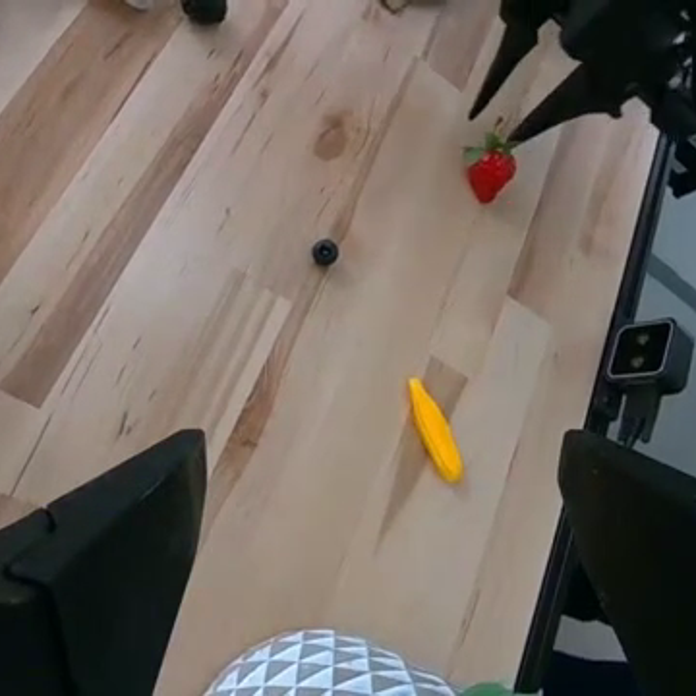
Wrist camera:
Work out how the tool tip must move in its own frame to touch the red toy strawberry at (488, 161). Right by 89 millimetres, then up by 33 millimetres, then forward by 351 millimetres
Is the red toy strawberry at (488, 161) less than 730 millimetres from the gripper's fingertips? Yes
